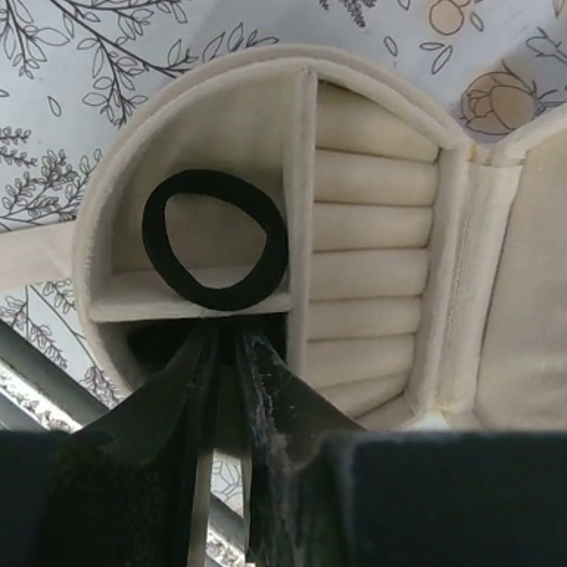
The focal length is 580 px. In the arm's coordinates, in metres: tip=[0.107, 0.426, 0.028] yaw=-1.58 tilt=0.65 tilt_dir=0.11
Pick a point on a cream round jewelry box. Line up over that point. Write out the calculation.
Cream round jewelry box: pixel (505, 283)
Where the gripper would land: (235, 307)
Gap right in the image ≈ 0.066 m
Gap up in the image ≈ 0.016 m
Image right, in the arm's axes = (cos(yaw), sin(yaw)) = (cos(-1.58), sin(-1.58)) = (-0.009, -1.000)
Image up, in the arm's axes = (-sin(yaw), cos(yaw)) = (1.000, -0.009)
Move = gap right × image right + gap up × image up = 0.066 × (-0.009, -1.000) + 0.016 × (1.000, -0.009) = (0.015, -0.066) m
Target = tip + move = (0.107, 0.426) + (0.015, -0.066) = (0.122, 0.360) m
Distance to move = √(0.015² + (-0.066)²) = 0.068 m
Already lined up (within 0.02 m)? 0.068 ≥ 0.02, so no
